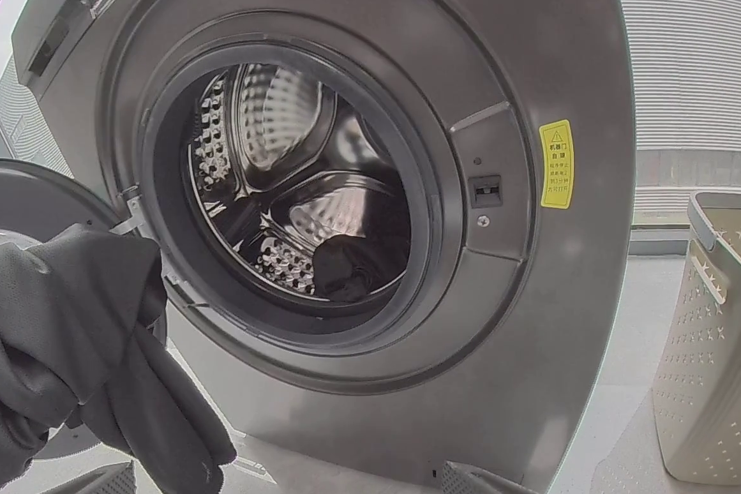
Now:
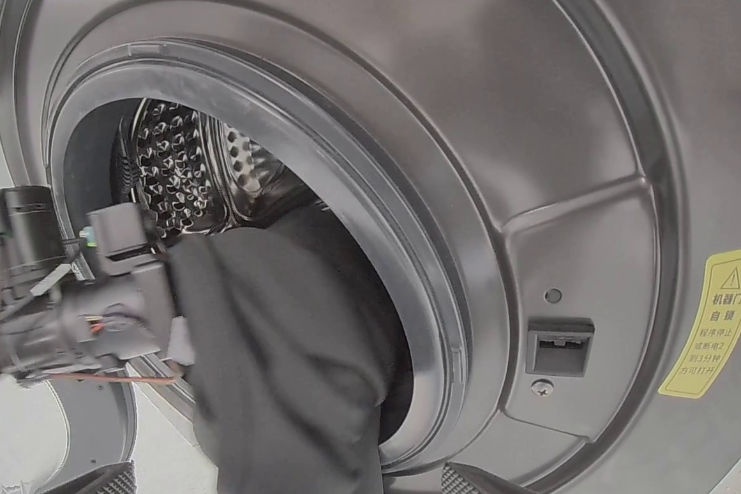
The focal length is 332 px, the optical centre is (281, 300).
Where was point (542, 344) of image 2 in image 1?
[477, 191]
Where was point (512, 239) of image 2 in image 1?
[454, 135]
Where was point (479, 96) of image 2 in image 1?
[437, 73]
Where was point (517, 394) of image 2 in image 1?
[471, 227]
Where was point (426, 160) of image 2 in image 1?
[416, 101]
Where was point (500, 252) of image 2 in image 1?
[450, 141]
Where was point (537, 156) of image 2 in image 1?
[461, 96]
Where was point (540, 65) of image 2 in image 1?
[460, 61]
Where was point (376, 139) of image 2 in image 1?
[394, 91]
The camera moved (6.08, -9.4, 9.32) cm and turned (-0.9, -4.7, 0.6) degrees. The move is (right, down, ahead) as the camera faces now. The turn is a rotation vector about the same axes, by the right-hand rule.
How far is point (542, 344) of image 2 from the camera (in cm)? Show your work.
Match in image 1: (477, 191)
Lens distortion: too large to triangulate
Depth ~ 9.4 cm
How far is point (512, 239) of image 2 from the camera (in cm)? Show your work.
Match in image 1: (454, 135)
Lens distortion: too large to triangulate
Depth ~ 8.2 cm
